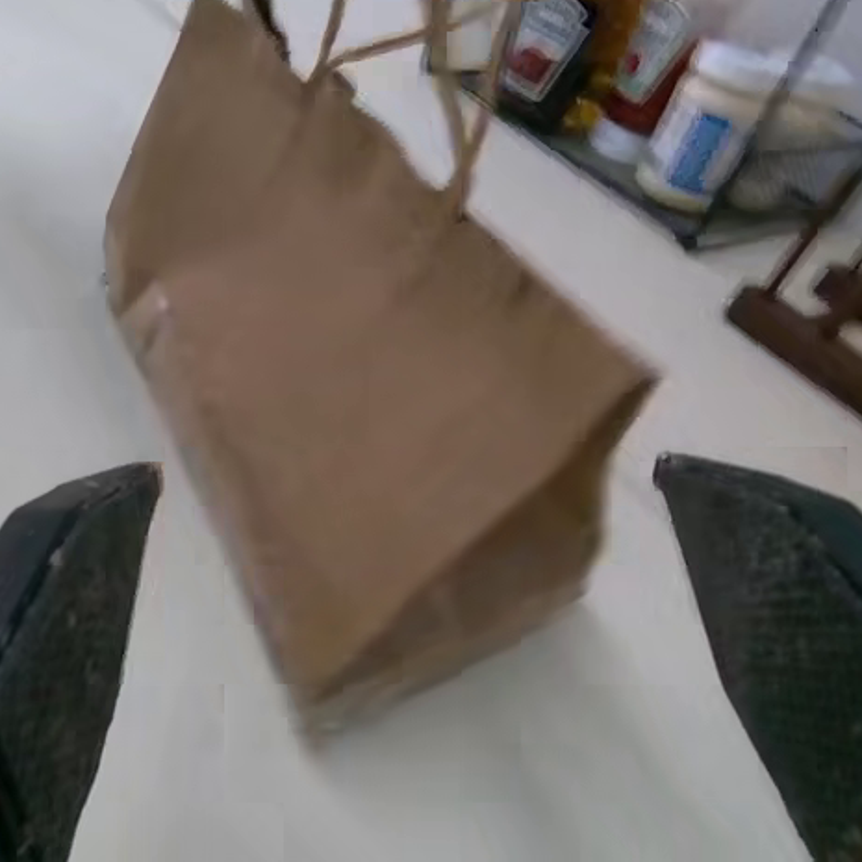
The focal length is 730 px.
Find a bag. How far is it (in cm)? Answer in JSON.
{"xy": [362, 436], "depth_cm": 17.3}
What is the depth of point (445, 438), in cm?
15.7
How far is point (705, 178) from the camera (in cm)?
48.4
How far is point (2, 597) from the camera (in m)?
0.065
